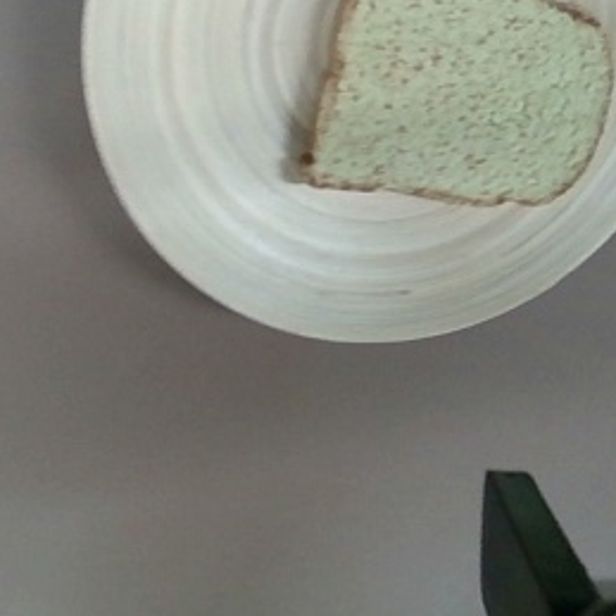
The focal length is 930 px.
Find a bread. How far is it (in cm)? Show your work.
Position in the image: (462, 82)
Endpoints: (329, 62), (603, 132)
Size in pixels = √((603 - 329)² + (132 - 62)²) = 283 px
Actual size ≈ 14.4 cm
Distance from the camera = focal length · actual size / size in pixels = 930 · 14.4 / 283 = 47.3 cm
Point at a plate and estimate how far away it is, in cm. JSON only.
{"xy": [215, 70], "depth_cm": 43.6}
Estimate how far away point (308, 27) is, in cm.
44.8
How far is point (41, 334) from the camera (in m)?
0.481
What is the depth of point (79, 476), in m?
0.513
